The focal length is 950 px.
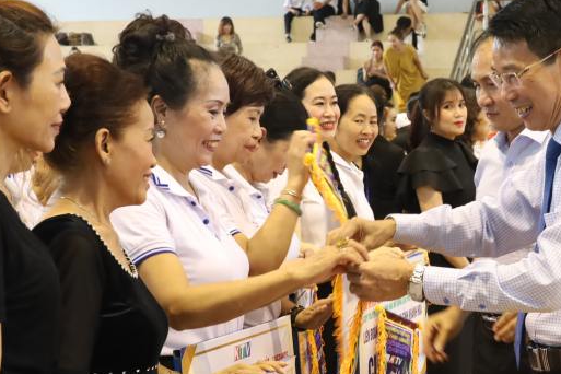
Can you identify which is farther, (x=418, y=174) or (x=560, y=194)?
(x=418, y=174)

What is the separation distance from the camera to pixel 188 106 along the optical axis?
2.29 meters

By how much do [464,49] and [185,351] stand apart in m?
10.3

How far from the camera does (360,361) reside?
268 cm

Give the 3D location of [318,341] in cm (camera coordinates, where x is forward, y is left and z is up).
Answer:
(264, -11, -43)

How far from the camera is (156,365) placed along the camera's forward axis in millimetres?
1861

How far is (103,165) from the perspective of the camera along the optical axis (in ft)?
6.14

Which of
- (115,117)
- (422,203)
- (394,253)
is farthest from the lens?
(422,203)

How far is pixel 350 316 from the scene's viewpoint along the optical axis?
8.50 ft

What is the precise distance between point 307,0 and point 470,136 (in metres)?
10.6

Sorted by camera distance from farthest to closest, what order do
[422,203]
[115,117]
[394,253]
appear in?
1. [422,203]
2. [394,253]
3. [115,117]

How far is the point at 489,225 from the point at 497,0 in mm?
10978

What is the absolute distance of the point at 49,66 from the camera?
1658 millimetres

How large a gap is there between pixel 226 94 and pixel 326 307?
65 cm

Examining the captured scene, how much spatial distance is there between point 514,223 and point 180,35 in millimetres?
961

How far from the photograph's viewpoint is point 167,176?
2213 mm

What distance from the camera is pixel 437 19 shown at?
46.8 ft

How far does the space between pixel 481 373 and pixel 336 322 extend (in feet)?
1.51

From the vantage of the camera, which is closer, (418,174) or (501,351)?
(501,351)

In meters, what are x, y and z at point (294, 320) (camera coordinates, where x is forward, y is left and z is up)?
(2.57, -0.04, -0.36)

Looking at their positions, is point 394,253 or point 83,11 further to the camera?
point 83,11

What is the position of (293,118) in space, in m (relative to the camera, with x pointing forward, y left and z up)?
(3.12, -0.04, 0.22)

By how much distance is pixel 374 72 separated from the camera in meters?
11.2
